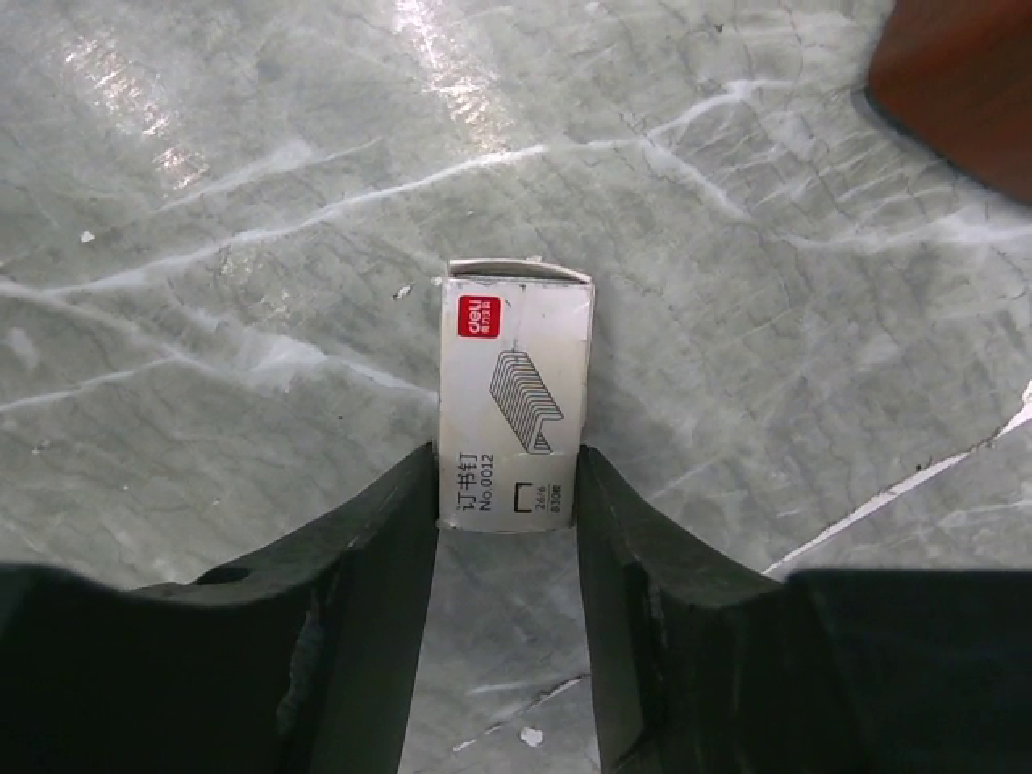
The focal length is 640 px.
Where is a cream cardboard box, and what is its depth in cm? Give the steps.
Pixel: (513, 315)
Edge pixels: (510, 530), (519, 259)
Apparent size = √((519 − 510)² + (530 − 259)²) = 271 px
Real size ≈ 5.9 cm
Depth = focal length × real size ÷ apparent size = 640 × 5.9 ÷ 271 = 13.9 cm
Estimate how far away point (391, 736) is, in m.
0.10
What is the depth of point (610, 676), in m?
0.08
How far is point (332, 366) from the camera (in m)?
0.14
